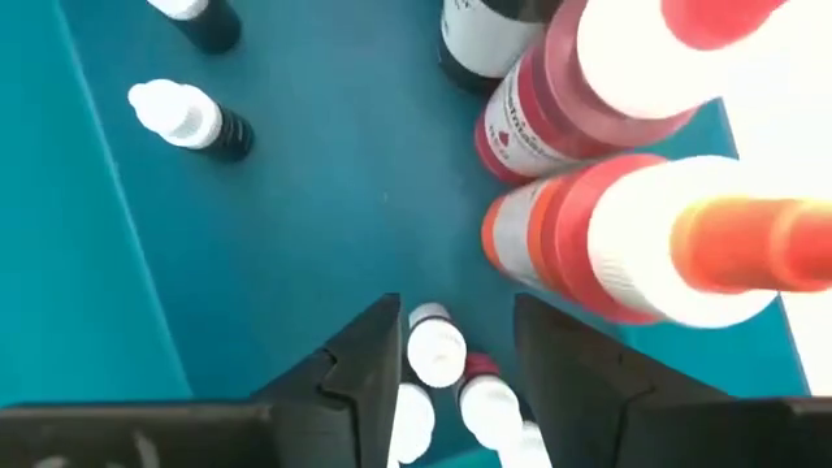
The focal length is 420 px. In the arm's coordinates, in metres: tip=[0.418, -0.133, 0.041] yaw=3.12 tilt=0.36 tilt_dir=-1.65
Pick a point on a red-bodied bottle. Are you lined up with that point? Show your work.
Red-bodied bottle: pixel (559, 109)
Going straight down, the gripper lands at: (442, 285)
Offset right in the image ≈ 0.017 m
Offset up in the image ≈ 0.044 m
Image right, in the arm's axes = (cos(yaw), sin(yaw)) = (cos(3.12), sin(3.12)) = (-1.000, 0.022)
Image up, in the arm's axes = (-sin(yaw), cos(yaw)) = (-0.022, -1.000)
Move = offset right · image right + offset up · image up = 0.017 · (-1.000, 0.022) + 0.044 · (-0.022, -1.000) = (-0.018, -0.044) m
Goal = tip + move = (0.418, -0.133) + (-0.018, -0.044) = (0.400, -0.177) m
Length of the move = √((-0.018)² + (-0.044)²) = 0.048 m
Lined up (within 0.02 m)? 0.048 ≥ 0.02, so no
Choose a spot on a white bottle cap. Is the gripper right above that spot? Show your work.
White bottle cap: pixel (436, 350)
Going straight down, the gripper lands at: (442, 285)
Offset right in the image ≈ -0.006 m
Offset up in the image ≈ -0.013 m
Image right, in the arm's axes = (cos(yaw), sin(yaw)) = (cos(3.12), sin(3.12)) = (-1.000, 0.022)
Image up, in the arm's axes = (-sin(yaw), cos(yaw)) = (-0.022, -1.000)
Move = offset right · image right + offset up · image up = -0.006 · (-1.000, 0.022) + (-0.013) · (-0.022, -1.000) = (0.006, 0.013) m
Goal = tip + move = (0.418, -0.133) + (0.006, 0.013) = (0.424, -0.120) m
Length of the move = √(0.006² + 0.013²) = 0.014 m
Lined up (within 0.02 m)? 0.014 < 0.02, so yes
